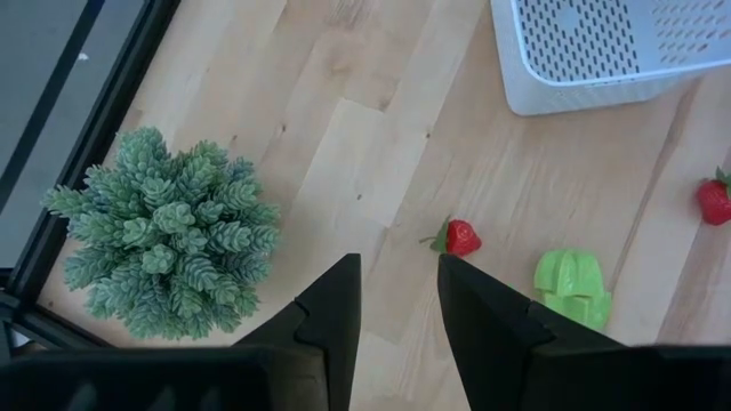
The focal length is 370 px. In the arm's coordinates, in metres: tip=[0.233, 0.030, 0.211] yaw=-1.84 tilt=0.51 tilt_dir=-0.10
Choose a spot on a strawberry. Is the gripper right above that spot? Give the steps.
Strawberry: pixel (458, 241)
Going straight down, the gripper lands at: (405, 267)
Gap right in the picture: about 0.043 m
Gap up in the picture: about 0.021 m
Picture right, in the arm's axes = (cos(yaw), sin(yaw)) = (cos(-1.84), sin(-1.84)) = (-0.266, -0.964)
Picture up, in the arm's axes = (-sin(yaw), cos(yaw)) = (0.964, -0.266)
Move = gap right * picture right + gap up * picture up = 0.043 * (-0.266, -0.964) + 0.021 * (0.964, -0.266) = (0.009, -0.047) m
Target = tip + move = (0.233, 0.030) + (0.009, -0.047) = (0.242, -0.017) m
Length of the move = sqrt(0.009^2 + (-0.047)^2) = 0.048 m
Lined up (within 0.02 m)? 0.048 >= 0.02, so no
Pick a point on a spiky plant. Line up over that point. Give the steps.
Spiky plant: pixel (171, 222)
Going straight down, the gripper lands at: (405, 267)
Gap right in the picture: about -0.133 m
Gap up in the picture: about 0.027 m
Picture right, in the arm's axes = (cos(yaw), sin(yaw)) = (cos(-1.84), sin(-1.84)) = (-0.266, -0.964)
Picture up, in the arm's axes = (-sin(yaw), cos(yaw)) = (0.964, -0.266)
Move = gap right * picture right + gap up * picture up = -0.133 * (-0.266, -0.964) + 0.027 * (0.964, -0.266) = (0.061, 0.121) m
Target = tip + move = (0.233, 0.030) + (0.061, 0.121) = (0.294, 0.151) m
Length of the move = sqrt(0.061^2 + 0.121^2) = 0.136 m
Lined up before moving (within 0.02 m)? 0.136 >= 0.02, so no
